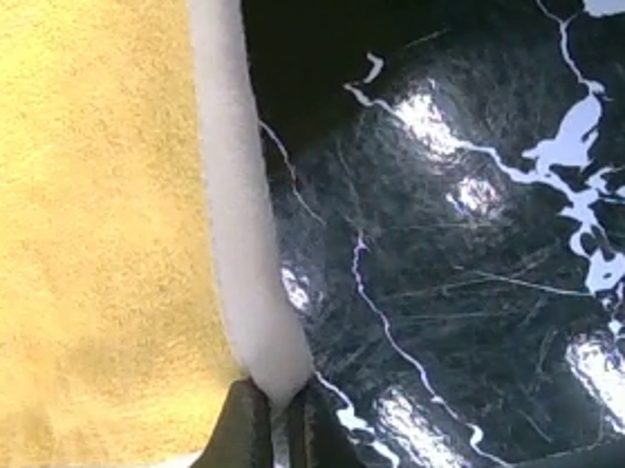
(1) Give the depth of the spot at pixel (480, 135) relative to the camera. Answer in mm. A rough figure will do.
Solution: About 188 mm from the camera.
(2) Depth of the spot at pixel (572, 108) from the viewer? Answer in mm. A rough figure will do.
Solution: I'd estimate 179 mm.
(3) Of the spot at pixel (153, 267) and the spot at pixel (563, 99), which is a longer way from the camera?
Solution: The spot at pixel (153, 267), by depth.
